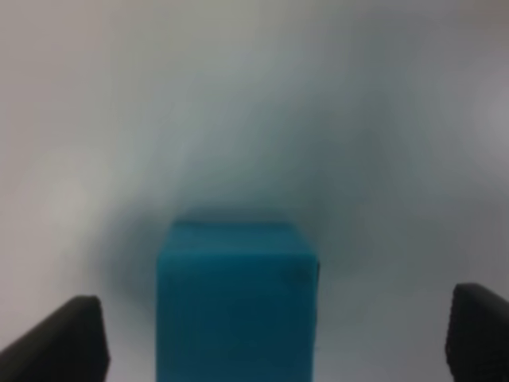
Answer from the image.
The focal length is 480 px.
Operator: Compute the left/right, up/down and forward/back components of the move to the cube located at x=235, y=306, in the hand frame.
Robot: You'd move 0.008 meters left, 0.005 meters up and 0.004 meters back.
